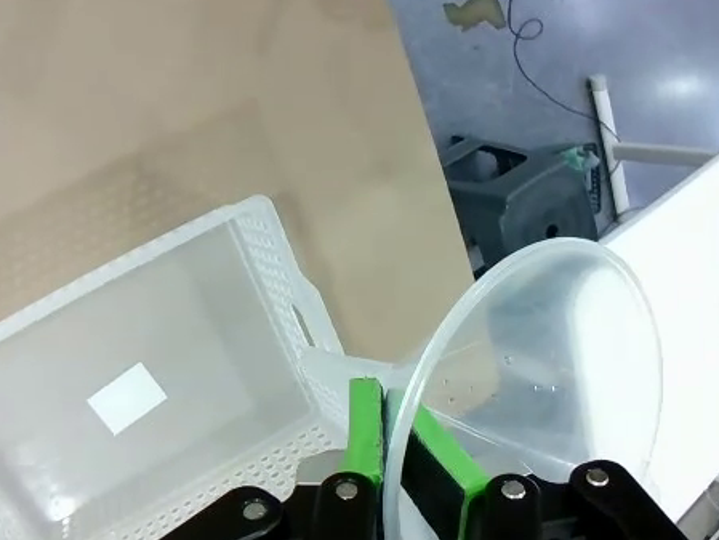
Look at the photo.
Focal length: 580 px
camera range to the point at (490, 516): 96mm
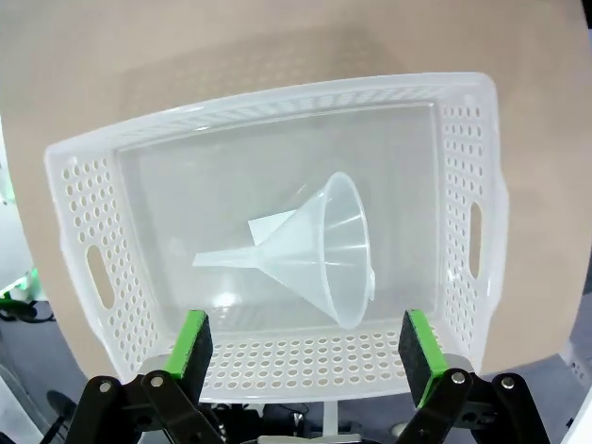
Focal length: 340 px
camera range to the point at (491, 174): 178mm
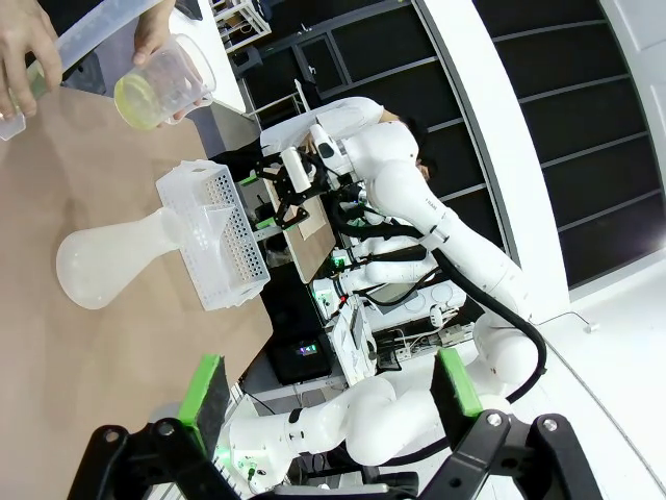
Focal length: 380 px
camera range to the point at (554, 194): 3954mm
